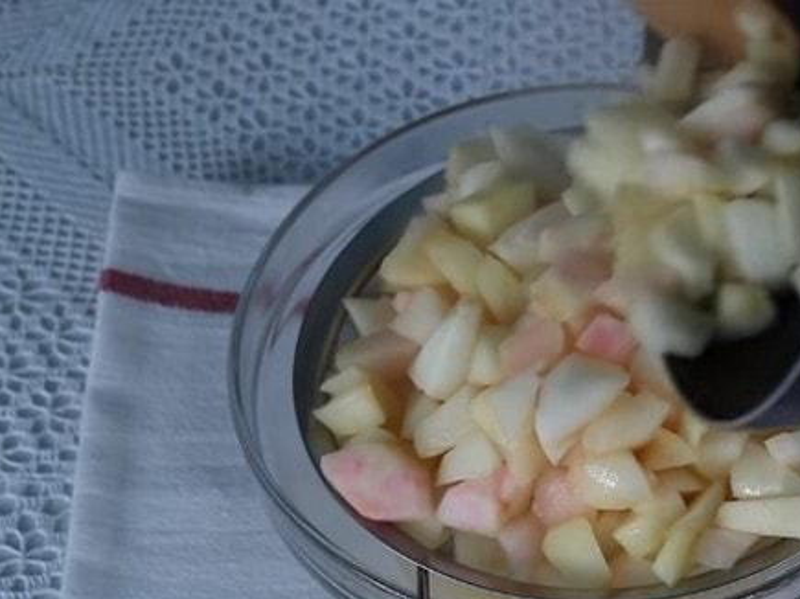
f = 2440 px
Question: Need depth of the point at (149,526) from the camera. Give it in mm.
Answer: 928 mm.

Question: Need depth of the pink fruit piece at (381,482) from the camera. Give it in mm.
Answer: 849 mm.

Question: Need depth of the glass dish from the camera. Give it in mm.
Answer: 846 mm.

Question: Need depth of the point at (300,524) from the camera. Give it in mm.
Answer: 844 mm.

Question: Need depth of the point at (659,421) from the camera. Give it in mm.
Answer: 842 mm.

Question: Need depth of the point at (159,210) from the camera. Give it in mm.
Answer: 1023 mm.

